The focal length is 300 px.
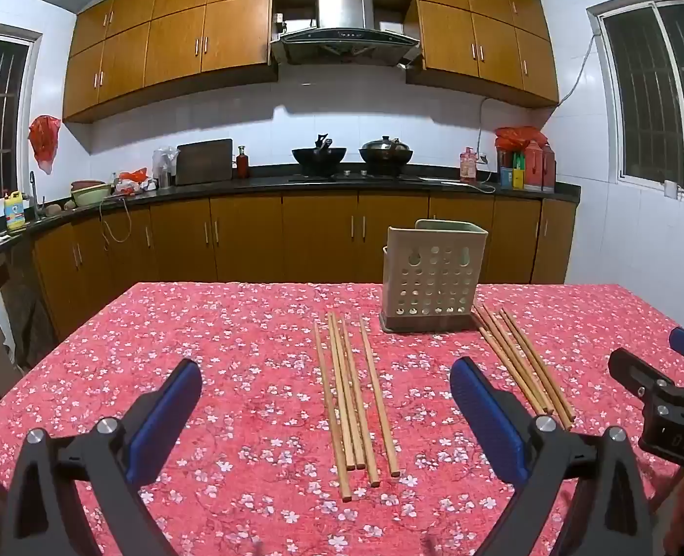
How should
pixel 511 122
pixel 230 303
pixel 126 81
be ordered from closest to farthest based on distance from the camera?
pixel 230 303, pixel 126 81, pixel 511 122

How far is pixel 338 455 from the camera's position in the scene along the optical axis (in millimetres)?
212

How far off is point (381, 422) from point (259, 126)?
198.3 centimetres

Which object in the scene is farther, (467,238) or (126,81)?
(126,81)

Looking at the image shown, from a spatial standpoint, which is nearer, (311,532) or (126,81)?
(311,532)

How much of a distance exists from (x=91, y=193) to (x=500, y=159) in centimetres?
293.9

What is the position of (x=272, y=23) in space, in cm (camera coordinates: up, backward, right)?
(149.1, -126.0, -38.3)

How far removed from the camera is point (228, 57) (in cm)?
127.8

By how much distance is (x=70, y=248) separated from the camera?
3.503 feet

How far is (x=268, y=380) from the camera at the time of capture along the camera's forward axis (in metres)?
0.299

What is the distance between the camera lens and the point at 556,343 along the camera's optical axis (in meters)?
0.350

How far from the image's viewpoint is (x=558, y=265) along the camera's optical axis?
168.0cm

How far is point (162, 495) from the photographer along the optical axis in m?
0.150

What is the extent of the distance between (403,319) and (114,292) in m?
1.828

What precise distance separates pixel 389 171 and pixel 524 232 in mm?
899

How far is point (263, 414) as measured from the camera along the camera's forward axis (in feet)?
0.825

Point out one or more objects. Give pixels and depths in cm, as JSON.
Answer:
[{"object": "beige perforated plastic holder", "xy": [431, 277], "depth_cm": 37.1}, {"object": "red floral tablecloth", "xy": [230, 331], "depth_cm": 39.0}]

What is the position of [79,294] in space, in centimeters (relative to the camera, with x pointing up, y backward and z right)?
(-9.0, -114.6, -139.1)
